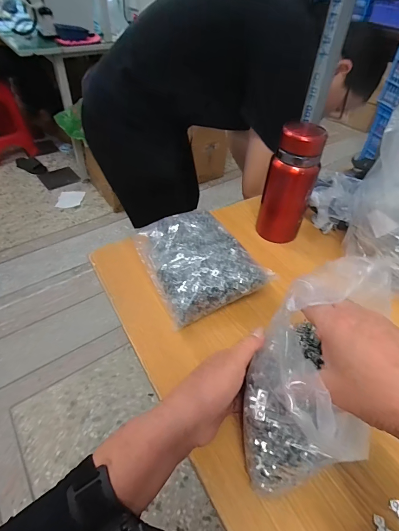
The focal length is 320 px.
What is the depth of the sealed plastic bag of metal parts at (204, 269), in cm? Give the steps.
Edges: (174, 323), (273, 273)
Physical size: about 18.0 cm
Size in the image = sqrt((273 - 174)^2 + (323 - 273)^2) = 111 px
Distance = focal length * physical size / size in the image = 320 * 18.0 / 111 = 51.9 cm
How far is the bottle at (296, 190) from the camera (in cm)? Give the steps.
Edges: (306, 123), (273, 243)
Physical size: about 22.1 cm
Size in the image = sqrt((306 - 273)^2 + (243 - 123)^2) = 124 px
Distance = focal length * physical size / size in the image = 320 * 22.1 / 124 = 57.0 cm
